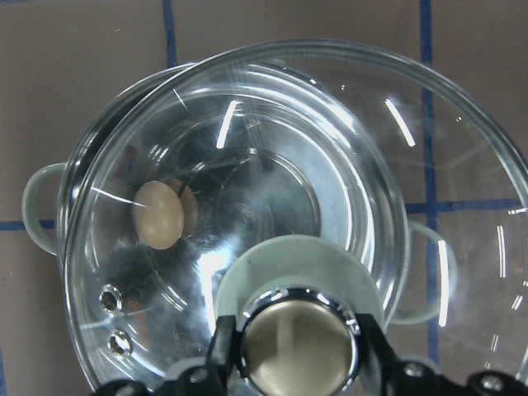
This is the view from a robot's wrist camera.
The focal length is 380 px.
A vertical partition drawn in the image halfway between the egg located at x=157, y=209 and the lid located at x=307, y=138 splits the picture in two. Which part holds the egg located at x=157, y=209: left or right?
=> left
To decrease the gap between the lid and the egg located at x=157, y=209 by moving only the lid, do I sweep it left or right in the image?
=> left
